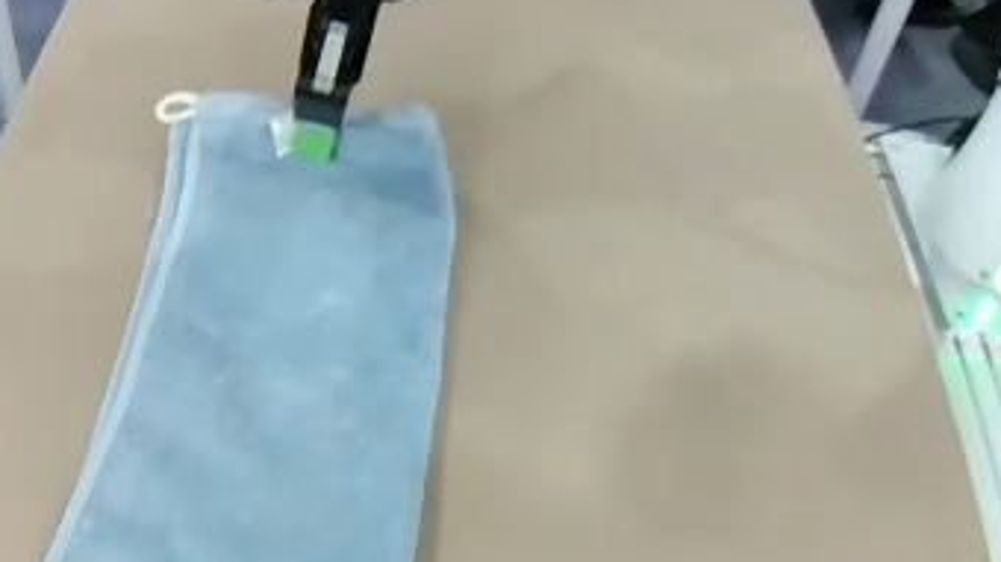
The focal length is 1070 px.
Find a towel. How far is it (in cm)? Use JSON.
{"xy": [239, 536], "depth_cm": 50.0}
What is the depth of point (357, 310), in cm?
58.3
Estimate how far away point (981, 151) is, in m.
0.76
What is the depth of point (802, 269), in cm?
62.2
